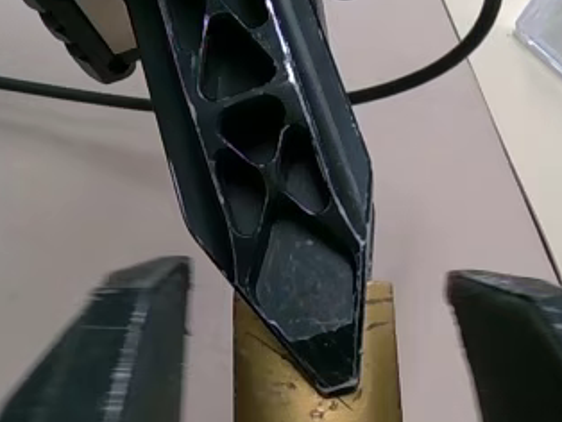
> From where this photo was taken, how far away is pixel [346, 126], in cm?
10.7 cm.
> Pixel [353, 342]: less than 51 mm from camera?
Nope.
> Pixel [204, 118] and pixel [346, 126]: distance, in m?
0.021 m.
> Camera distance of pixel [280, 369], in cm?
10.6 cm.
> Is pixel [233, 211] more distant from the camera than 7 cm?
Yep.
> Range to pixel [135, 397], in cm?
6.7 cm.
